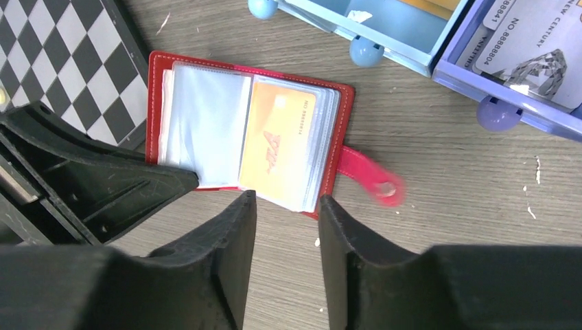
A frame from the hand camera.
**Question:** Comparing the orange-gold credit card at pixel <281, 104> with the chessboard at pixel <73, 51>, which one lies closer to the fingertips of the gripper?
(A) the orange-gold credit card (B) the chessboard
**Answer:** (A)

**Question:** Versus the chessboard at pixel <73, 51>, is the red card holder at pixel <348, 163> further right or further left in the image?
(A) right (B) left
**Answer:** (A)

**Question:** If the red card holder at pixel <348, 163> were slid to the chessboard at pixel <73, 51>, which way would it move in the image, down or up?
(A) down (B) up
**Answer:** (B)

